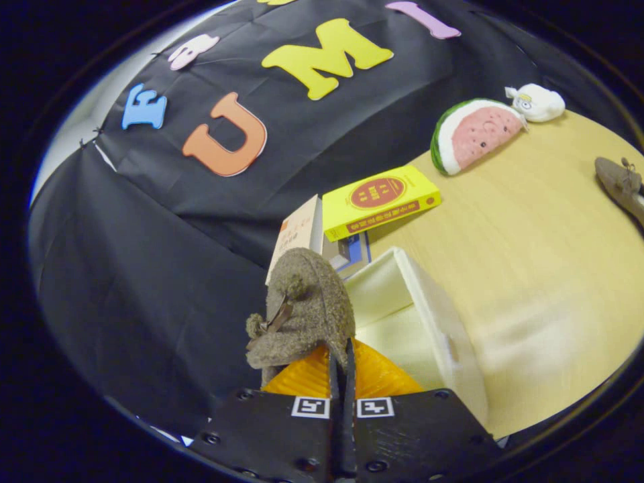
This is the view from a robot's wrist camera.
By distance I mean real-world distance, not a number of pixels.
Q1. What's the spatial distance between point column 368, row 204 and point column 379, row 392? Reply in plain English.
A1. Measured in 3D, the distance from point column 368, row 204 to point column 379, row 392 is 43.0 cm.

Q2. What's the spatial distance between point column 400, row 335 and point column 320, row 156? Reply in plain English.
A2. Measured in 3D, the distance from point column 400, row 335 to point column 320, row 156 is 67.1 cm.

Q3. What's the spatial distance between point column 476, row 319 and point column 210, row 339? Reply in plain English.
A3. Measured in 3D, the distance from point column 476, row 319 to point column 210, row 339 is 92.3 cm.

